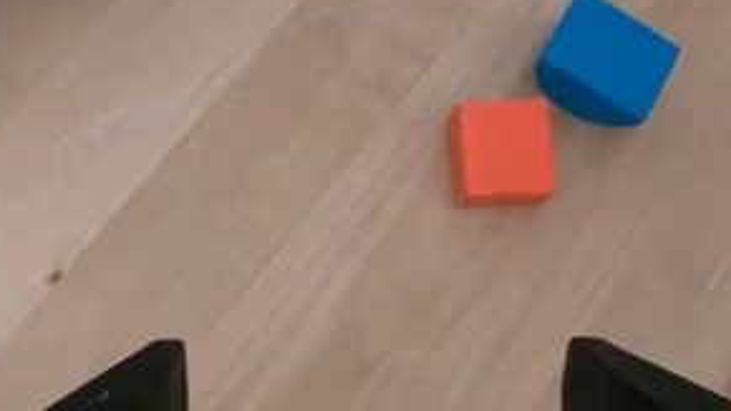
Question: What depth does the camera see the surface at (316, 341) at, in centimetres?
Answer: Around 24.6 cm

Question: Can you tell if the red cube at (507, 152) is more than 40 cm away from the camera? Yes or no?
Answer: No

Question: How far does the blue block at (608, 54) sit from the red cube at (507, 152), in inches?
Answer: Around 1.7 in

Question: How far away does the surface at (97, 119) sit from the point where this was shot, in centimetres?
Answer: Around 25.1 cm

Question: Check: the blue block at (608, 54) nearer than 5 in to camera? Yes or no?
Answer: No

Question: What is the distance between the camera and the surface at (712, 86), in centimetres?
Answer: Around 28.8 cm

